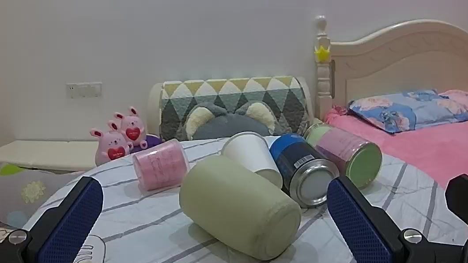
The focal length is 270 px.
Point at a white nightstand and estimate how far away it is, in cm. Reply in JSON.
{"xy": [38, 153], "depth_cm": 123.5}
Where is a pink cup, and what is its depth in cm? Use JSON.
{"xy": [161, 164], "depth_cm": 35.5}
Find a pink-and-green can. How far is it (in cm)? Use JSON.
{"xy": [347, 155], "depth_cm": 31.5}
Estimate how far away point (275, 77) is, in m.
1.283
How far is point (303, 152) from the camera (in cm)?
31.4
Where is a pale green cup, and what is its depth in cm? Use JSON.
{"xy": [241, 206], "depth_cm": 21.5}
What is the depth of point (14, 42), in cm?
136.9
